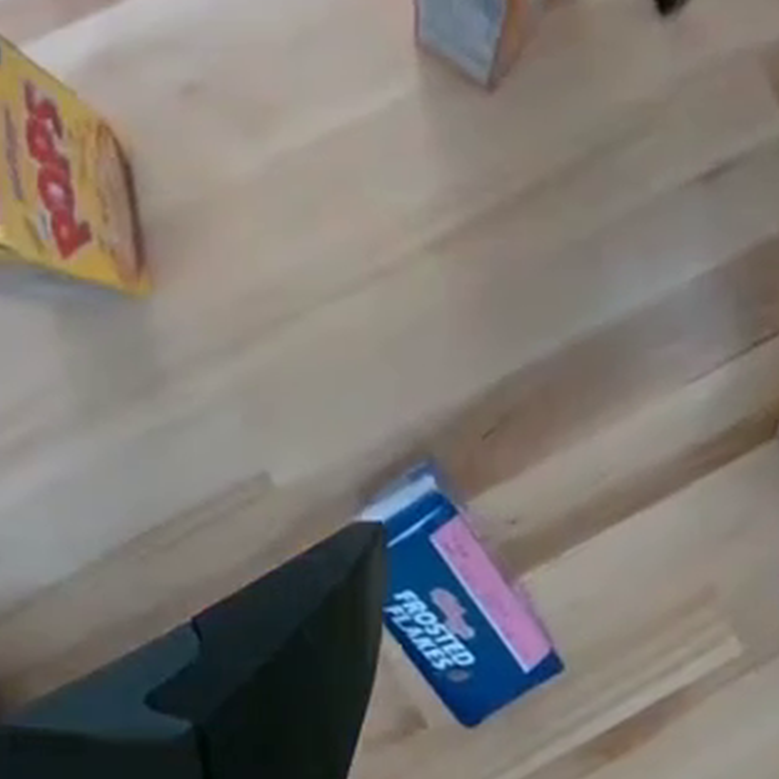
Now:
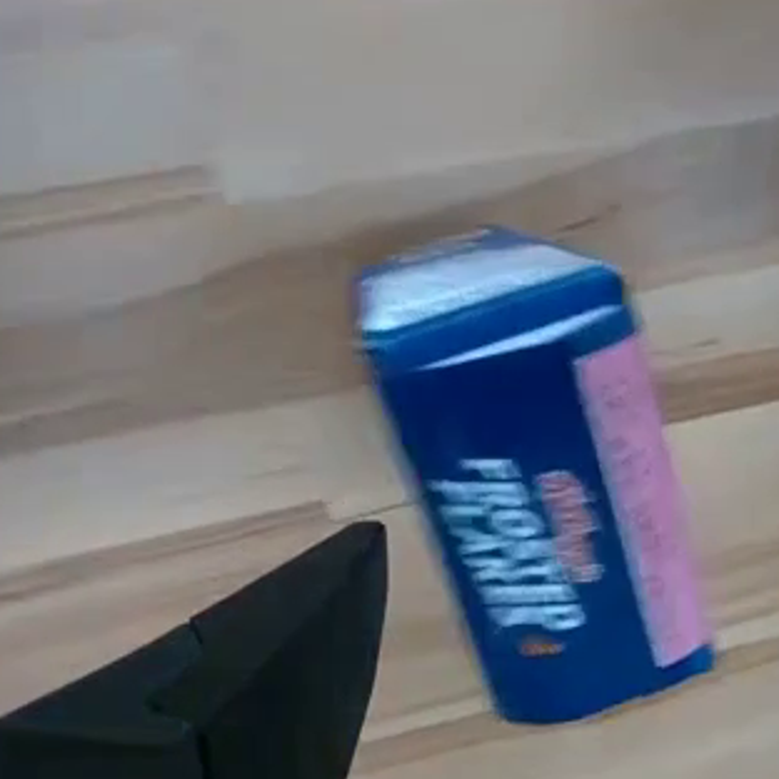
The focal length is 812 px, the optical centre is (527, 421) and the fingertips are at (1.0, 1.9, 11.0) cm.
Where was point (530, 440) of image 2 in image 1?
[426, 575]
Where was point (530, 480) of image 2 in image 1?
[426, 597]
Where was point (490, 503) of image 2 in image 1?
[411, 612]
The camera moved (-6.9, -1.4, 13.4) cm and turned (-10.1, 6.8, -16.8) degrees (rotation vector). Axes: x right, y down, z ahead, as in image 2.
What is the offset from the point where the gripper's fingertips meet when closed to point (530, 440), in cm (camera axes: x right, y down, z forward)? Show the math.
Match in image 1: (426, 575)
Lens distortion: small
Corrected for the turn = (426, 575) rotated by (10.1, -6.8, 16.8) degrees = (309, 384)
Disparity in x = 309 - 530 = -221 px
Pixels from centre = 309 - 527 = -218 px
Depth = (focal length × move right - pixels from centre × move ahead) / disparity = (812 × (-6.9) - (-218) × 13.4) / (-221) = (-5602.8 - (-2921.2)) / (-221) = -2681.6 / (-221) = 12.1 cm
Right of the camera = (x - centre x) × depth / focal length = (530 - 527) × 12.1 / 812 = 0.0 cm
Down from the camera = (y - centre y) × depth / focal length = (440 - 421) × 12.1 / 812 = 0.3 cm
Offset = (right, down, depth) - fingertips = (0.0, 0.3, 12.1) - (1.0, 1.9, 11.0) = (-1.0, -1.6, 1.1) cm
Is that point where the fingertips would close? no
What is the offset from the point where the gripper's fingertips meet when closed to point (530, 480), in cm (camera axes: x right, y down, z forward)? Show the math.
Match in image 1: (426, 597)
Lens distortion: small
Corrected for the turn = (426, 597) rotated by (10.1, -6.8, 16.8) degrees = (304, 405)
Disparity in x = 304 - 530 = -226 px
Pixels from centre = 304 - 527 = -223 px
Depth = (focal length × move right - pixels from centre × move ahead) / disparity = (812 × (-6.9) - (-223) × 13.4) / (-226) = (-5602.8 - (-2988.2)) / (-226) = -2614.6 / (-226) = 11.6 cm
Right of the camera = (x - centre x) × depth / focal length = (530 - 527) × 11.6 / 812 = 0.0 cm
Down from the camera = (y - centre y) × depth / focal length = (480 - 421) × 11.6 / 812 = 0.8 cm
Offset = (right, down, depth) - fingertips = (0.0, 0.8, 11.6) - (1.0, 1.9, 11.0) = (-1.0, -1.1, 0.6) cm
Is that point where the fingertips would close? maybe
